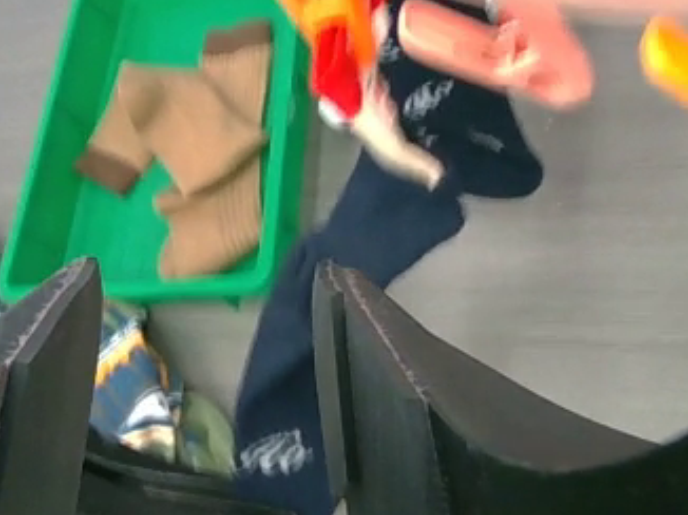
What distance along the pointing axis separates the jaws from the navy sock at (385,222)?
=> 0.098m
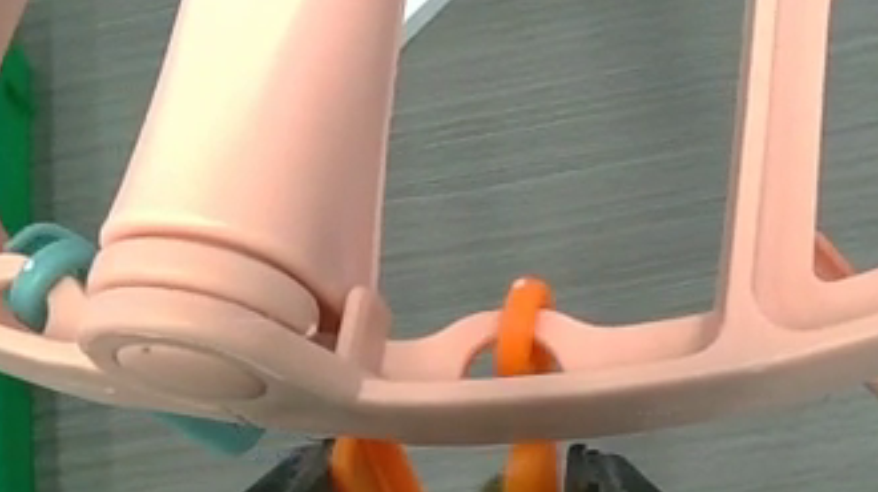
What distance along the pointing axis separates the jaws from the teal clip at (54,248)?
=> 0.010m
